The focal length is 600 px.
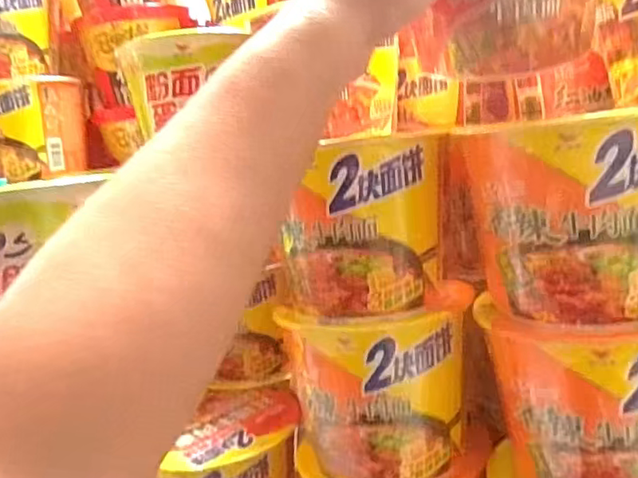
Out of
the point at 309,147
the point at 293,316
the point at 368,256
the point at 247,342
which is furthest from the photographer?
the point at 247,342

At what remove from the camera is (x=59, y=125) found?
26.05 inches

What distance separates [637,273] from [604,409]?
7.3cm

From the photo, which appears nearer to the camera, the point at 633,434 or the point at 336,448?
the point at 633,434

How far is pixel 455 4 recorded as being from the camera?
1.067 ft

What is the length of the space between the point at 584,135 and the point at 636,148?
0.082ft

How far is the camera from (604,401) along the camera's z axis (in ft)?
1.009

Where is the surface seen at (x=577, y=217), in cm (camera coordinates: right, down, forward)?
(13.0, -1.1, 29.5)

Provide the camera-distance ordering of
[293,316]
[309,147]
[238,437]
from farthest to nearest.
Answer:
[238,437] > [293,316] > [309,147]

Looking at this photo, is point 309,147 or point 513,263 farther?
point 513,263

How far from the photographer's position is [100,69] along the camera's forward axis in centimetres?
69.9

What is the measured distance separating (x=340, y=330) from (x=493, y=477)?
0.453 ft

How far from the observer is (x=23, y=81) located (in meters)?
0.640

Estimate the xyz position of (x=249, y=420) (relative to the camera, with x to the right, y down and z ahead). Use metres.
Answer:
(-0.058, 0.152, 0.514)

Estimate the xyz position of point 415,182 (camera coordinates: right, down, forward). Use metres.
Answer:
(0.059, -0.035, 0.360)

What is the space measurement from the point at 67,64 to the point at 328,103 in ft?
1.895

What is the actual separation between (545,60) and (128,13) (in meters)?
0.508

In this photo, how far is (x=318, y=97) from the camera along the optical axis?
0.943ft

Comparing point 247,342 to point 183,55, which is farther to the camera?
point 247,342

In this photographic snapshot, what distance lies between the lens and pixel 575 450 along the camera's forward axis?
32.6 centimetres

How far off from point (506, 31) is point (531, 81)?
230 mm

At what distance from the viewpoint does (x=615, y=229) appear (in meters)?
0.292

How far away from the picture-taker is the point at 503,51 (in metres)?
0.331
